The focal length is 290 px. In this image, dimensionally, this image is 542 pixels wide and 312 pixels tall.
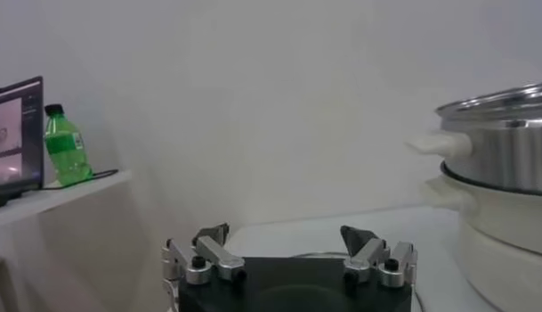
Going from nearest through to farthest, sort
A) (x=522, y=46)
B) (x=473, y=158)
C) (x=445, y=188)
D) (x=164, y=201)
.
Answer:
(x=473, y=158)
(x=445, y=188)
(x=522, y=46)
(x=164, y=201)

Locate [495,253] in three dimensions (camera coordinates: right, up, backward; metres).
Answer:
(0.229, -0.099, -0.292)

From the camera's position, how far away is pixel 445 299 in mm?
346

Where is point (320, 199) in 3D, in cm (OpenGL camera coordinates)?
(11.6, -10.1, -68.1)

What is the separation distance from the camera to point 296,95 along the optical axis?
65.5 cm

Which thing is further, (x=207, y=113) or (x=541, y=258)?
(x=207, y=113)

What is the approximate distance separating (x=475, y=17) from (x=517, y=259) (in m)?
0.467

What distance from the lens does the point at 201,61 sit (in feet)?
2.309

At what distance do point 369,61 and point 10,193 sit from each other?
30.58 inches

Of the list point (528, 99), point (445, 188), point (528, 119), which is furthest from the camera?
point (528, 99)

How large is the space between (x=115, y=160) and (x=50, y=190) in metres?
0.258

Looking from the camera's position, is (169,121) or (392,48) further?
(169,121)

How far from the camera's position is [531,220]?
0.817 feet

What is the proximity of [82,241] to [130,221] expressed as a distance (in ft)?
0.729

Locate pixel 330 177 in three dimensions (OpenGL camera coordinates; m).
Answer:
(0.136, -0.050, -0.666)

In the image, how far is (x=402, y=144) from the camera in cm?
61.1

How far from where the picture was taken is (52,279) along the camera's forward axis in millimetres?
1023

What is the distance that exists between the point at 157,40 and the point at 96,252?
68.5 cm

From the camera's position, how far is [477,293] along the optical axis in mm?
340

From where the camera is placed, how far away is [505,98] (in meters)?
0.399

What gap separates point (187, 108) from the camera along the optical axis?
738 mm

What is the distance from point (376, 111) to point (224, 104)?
0.349m

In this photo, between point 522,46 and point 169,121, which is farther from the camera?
point 169,121
